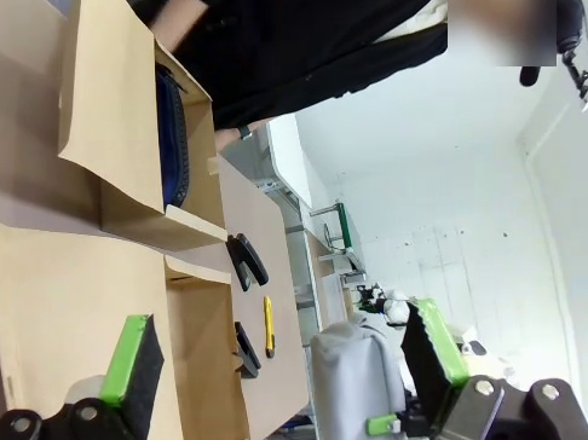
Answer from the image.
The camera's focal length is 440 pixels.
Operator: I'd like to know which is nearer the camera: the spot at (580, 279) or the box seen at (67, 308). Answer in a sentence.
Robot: That would be the box seen at (67, 308).
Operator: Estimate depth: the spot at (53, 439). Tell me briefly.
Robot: Roughly 82 mm from the viewpoint.
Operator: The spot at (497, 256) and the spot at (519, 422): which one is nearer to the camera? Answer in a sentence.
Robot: The spot at (519, 422) is closer.
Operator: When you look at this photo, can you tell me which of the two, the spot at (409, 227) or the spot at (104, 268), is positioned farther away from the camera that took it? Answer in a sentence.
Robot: That would be the spot at (409, 227).
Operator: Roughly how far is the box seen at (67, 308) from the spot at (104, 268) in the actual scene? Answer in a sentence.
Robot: My estimate is 56 mm.
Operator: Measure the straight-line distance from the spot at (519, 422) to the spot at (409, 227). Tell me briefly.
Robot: ~3802 mm
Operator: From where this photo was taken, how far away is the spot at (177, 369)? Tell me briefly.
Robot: Depth: 579 mm.
